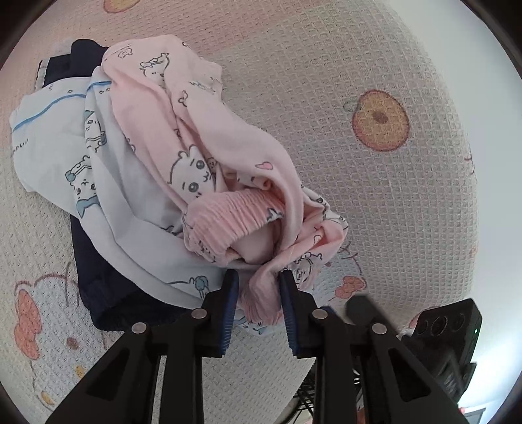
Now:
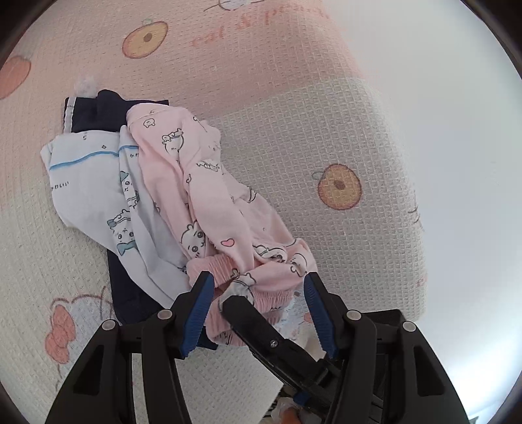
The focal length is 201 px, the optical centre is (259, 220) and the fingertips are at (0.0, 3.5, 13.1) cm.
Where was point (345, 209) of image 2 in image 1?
[390, 150]
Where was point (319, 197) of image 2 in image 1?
[355, 134]
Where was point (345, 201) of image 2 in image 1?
[390, 139]
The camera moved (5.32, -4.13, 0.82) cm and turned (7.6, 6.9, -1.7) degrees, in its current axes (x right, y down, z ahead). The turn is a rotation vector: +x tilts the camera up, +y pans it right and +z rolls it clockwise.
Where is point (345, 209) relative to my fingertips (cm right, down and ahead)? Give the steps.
Same point in image 1: (390, 150)
Lens distortion: too large to triangulate
Depth ~ 24.5 cm
Right of the camera ~ 11.4 cm
Down from the camera ~ -1.5 cm
From the fingertips = (right, down, depth) - fingertips = (11.4, -1.5, 24.5) - (0.0, 3.5, 13.1) = (11.4, -5.0, 11.4) cm
Between the fingers? no
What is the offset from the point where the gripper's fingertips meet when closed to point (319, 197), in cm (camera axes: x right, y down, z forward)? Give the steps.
Same point in image 1: (355, 134)
Lens distortion: too large to triangulate
Depth ~ 25.4 cm
Right of the camera ~ 7.9 cm
Down from the camera ~ -3.1 cm
From the fingertips = (right, down, depth) - fingertips = (7.9, -3.1, 25.4) - (0.0, 3.5, 13.1) = (7.9, -6.6, 12.3) cm
Between the fingers? no
